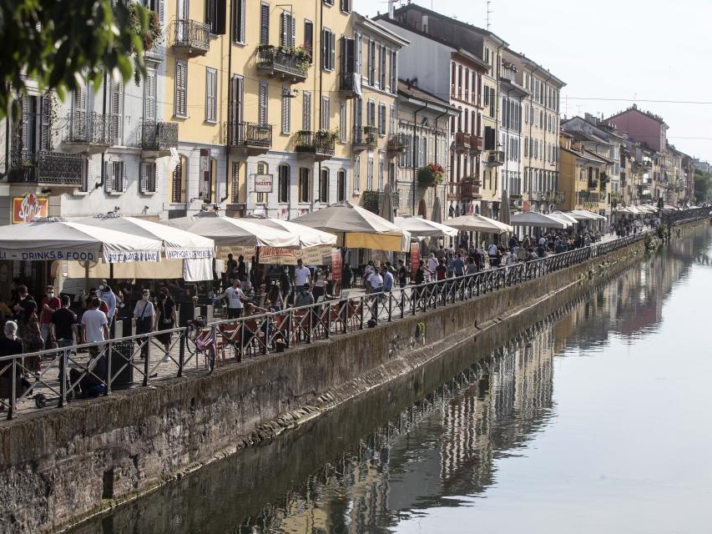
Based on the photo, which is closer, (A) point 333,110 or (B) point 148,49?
(B) point 148,49

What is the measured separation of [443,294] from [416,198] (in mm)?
25042

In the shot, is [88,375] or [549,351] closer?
[88,375]

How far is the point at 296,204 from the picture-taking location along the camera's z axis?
40964 millimetres

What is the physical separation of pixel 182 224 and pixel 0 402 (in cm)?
1157

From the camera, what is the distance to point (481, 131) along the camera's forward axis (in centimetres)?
7229

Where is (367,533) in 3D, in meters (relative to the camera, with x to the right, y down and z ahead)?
(0.16, 3.74, 16.17)

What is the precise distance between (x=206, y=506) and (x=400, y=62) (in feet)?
172

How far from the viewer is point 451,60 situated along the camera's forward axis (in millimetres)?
64569

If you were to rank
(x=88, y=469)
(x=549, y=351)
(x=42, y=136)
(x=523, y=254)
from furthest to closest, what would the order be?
(x=523, y=254) > (x=549, y=351) > (x=42, y=136) > (x=88, y=469)

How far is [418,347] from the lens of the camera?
1156 inches

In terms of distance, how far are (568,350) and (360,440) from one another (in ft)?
56.8

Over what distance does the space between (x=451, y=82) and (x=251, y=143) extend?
3103 cm

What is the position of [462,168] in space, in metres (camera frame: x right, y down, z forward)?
(6.23, -5.77, 67.75)

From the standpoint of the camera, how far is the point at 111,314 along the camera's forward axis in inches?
754

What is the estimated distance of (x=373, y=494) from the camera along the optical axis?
18.1 metres

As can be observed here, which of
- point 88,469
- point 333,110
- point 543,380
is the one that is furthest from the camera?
point 333,110

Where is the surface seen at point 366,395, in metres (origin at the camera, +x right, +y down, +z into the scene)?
(0.23, 2.76, 24.72)

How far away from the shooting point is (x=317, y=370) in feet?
72.7

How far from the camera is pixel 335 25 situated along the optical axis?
146 ft

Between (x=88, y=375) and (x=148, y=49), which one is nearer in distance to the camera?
(x=88, y=375)

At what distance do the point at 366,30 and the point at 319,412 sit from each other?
95.2 ft

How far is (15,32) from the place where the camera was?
612 cm
